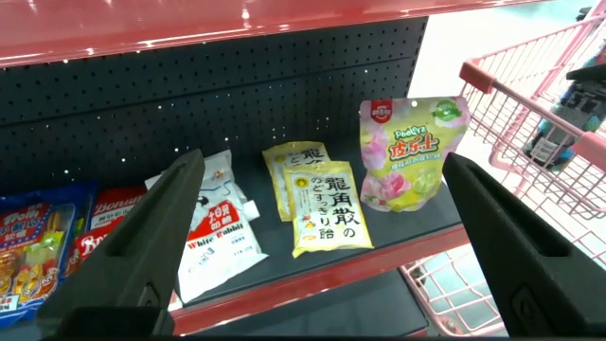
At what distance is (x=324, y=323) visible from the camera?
0.776 m

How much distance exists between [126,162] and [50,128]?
0.400ft

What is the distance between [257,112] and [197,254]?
0.917 ft

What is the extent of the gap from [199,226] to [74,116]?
10.52 inches

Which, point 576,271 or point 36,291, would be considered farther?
point 36,291

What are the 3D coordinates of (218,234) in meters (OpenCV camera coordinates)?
(-0.130, 0.091, 0.481)

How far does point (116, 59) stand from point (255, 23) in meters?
0.381

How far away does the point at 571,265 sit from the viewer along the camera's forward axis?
0.247ft

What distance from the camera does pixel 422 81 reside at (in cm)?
70.6

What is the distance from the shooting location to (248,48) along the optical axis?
0.512m

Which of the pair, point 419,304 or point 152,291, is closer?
point 152,291

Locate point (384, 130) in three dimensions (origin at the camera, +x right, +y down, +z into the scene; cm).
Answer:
(12.5, -6.9, 47.5)

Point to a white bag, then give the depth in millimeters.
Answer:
(222, 237), 479 millimeters

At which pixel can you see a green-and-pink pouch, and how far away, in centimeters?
[412,156], 49.8 centimeters

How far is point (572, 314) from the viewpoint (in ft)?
0.216

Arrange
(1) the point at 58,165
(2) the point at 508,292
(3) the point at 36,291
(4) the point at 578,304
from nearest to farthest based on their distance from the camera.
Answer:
(4) the point at 578,304
(2) the point at 508,292
(3) the point at 36,291
(1) the point at 58,165

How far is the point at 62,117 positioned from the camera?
48.8 cm

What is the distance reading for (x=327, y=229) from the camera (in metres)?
0.503

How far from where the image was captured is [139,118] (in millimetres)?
529
